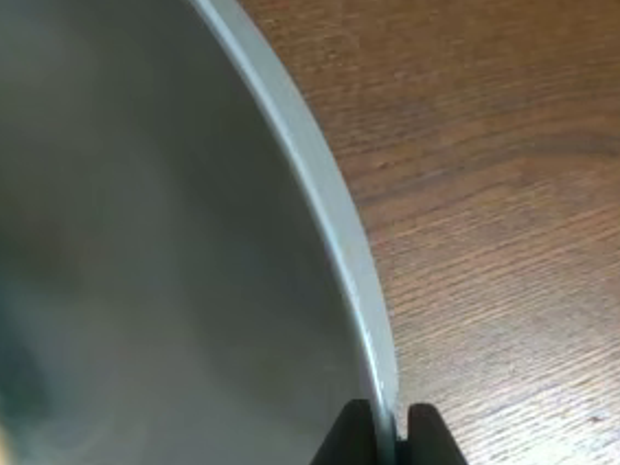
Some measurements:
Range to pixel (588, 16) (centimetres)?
25.8 centimetres.
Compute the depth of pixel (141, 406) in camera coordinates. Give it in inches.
5.5 inches.
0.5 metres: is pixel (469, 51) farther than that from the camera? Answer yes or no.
No.
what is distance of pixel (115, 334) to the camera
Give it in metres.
0.138 metres.
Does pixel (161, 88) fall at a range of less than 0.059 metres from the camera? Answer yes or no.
No.
